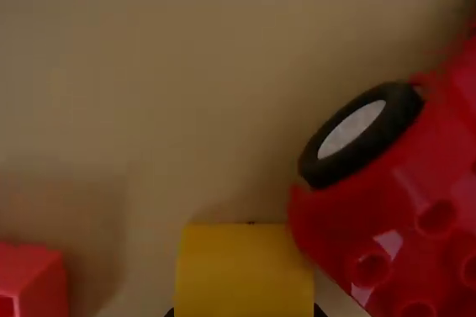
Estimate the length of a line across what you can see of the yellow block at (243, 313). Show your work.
True size: about 3.0 cm
Edges: (174, 313), (313, 313)
Size in pixels = 313 - 174 = 139 px
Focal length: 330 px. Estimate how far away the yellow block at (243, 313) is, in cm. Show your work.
Distance = focal length * true size / size in pixels = 330 * 3.0 / 139 = 7.1 cm
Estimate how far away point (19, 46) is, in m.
0.076
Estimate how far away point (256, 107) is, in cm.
8.0
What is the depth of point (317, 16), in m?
0.074
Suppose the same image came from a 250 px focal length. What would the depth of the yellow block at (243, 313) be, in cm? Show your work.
Distance = focal length * true size / size in pixels = 250 * 3.0 / 139 = 5.4 cm
